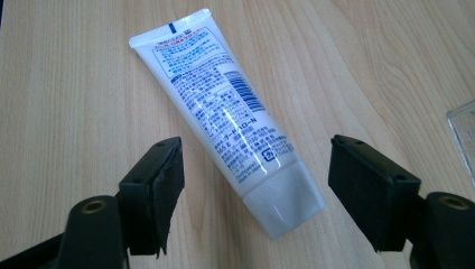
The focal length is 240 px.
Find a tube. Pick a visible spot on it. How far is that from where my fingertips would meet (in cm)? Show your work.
Where the fingertips would meet: at (256, 153), depth ~ 11.2 cm
Tube: at (224, 118), depth ~ 12.8 cm
Forward = object depth - fingertip depth = 12.8 - 11.2 = 1.6 cm
Right of the fingertips ~ -1.5 cm
Down from the fingertips ~ -1.7 cm
Straight-line distance = sqrt(forward**2 + right**2 + down**2) = sqrt(1.6**2 + (-1.5)**2 + (-1.7)**2) = 2.8 cm
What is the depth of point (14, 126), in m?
0.152
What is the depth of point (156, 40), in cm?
16.4
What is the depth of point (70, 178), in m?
0.145
